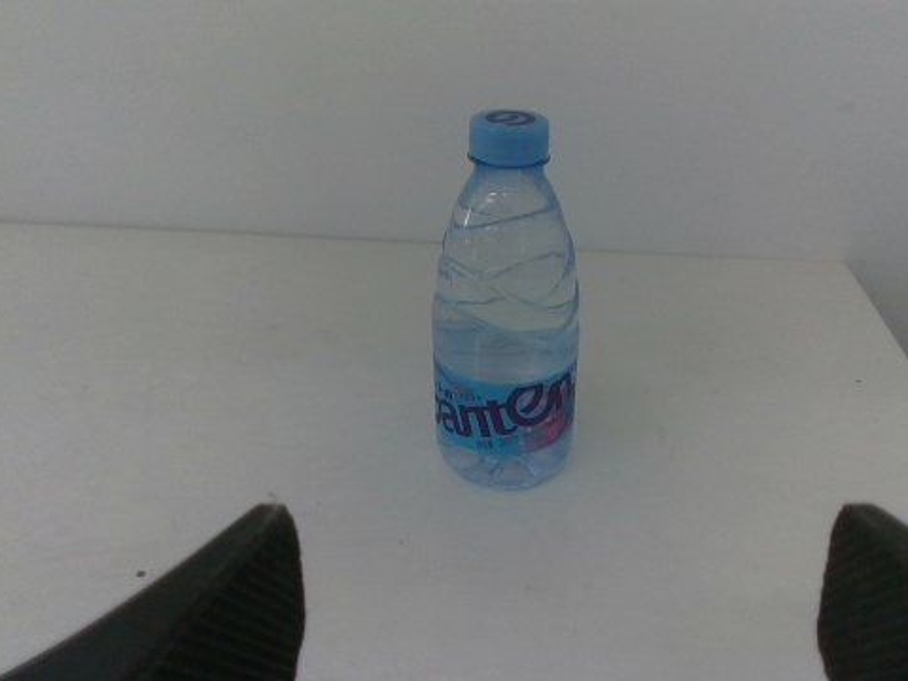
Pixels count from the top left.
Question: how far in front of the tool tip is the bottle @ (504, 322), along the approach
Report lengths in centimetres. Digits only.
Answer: 23

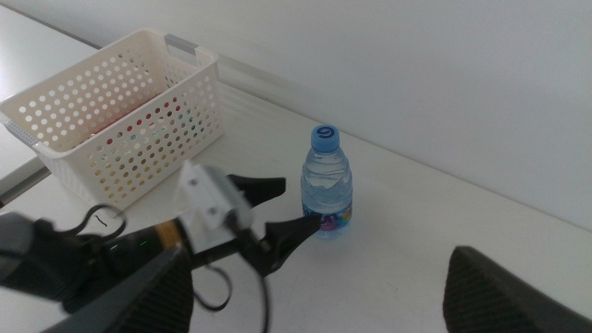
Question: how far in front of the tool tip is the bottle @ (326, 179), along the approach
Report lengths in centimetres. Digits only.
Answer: 33

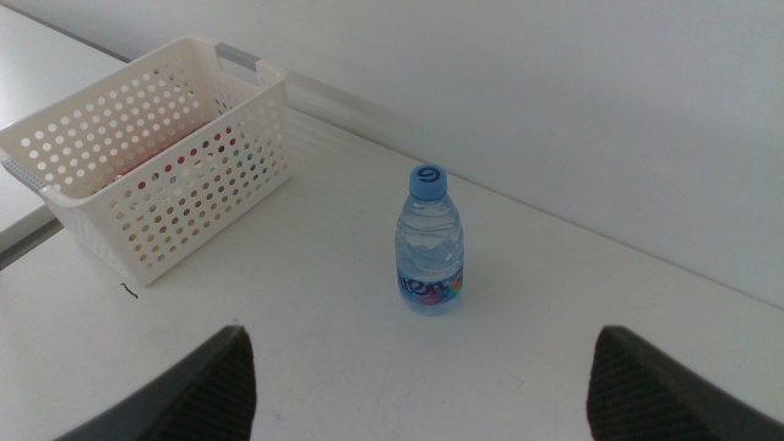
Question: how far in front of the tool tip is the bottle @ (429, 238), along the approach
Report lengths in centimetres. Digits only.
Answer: 33

